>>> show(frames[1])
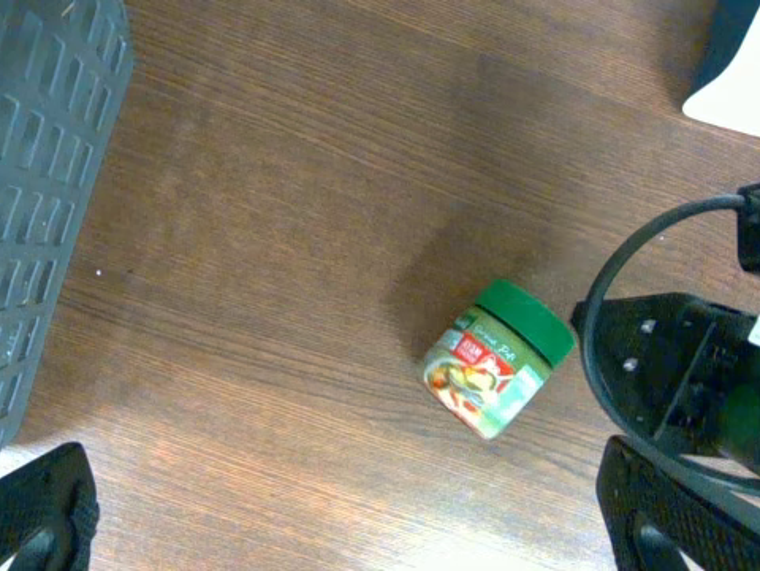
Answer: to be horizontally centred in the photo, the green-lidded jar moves left.
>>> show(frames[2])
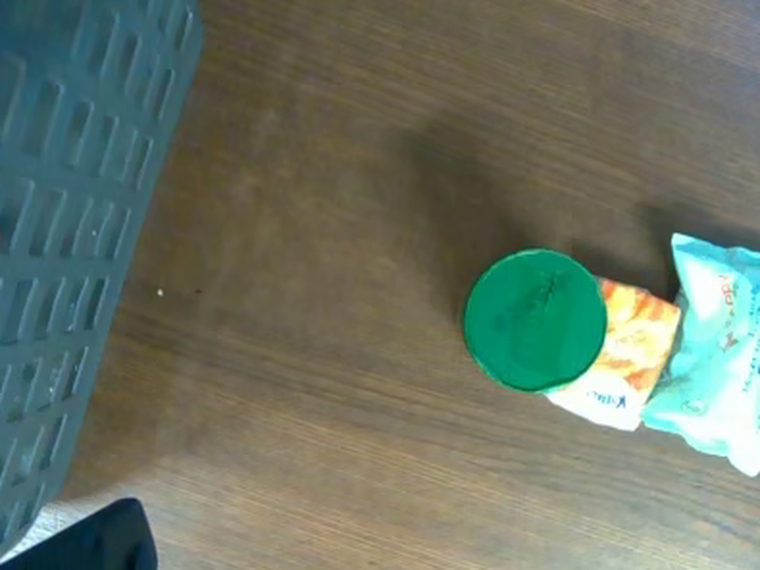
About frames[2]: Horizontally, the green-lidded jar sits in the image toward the right.
